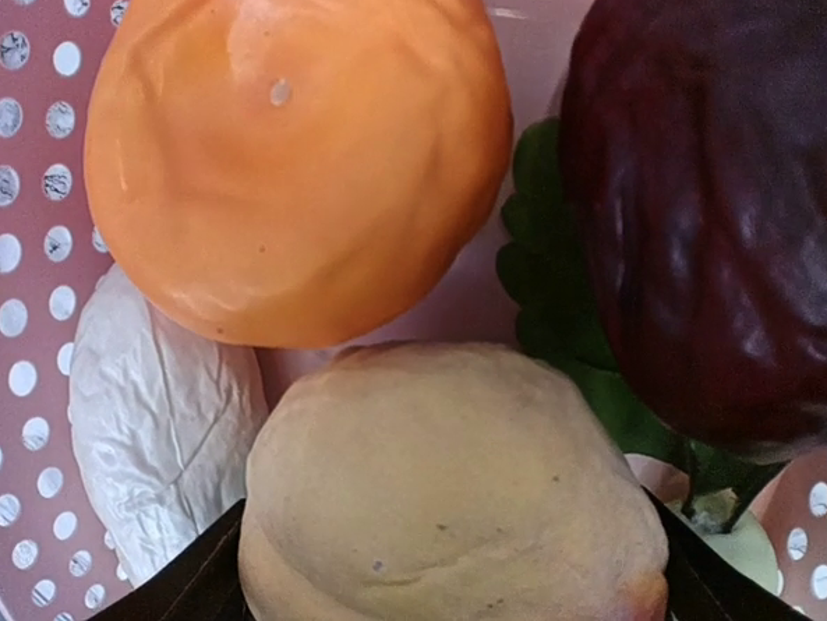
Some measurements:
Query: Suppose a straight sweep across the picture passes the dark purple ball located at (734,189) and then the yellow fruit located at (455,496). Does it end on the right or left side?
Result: left
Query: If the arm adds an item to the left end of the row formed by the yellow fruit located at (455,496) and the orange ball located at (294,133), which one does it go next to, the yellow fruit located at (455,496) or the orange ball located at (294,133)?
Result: the orange ball
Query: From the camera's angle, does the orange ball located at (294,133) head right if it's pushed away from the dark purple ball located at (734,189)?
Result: no
